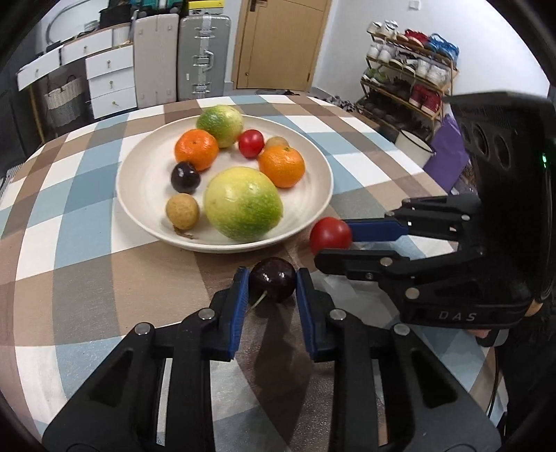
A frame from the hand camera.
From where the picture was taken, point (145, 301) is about 12.0 centimeters away.
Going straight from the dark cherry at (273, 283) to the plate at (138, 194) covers 15.0 centimeters.
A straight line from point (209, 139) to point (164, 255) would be 11.7 centimeters long.
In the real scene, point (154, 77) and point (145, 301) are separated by 202.3 centimeters, point to point.
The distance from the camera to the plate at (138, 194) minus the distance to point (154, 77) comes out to -118.8 centimeters.
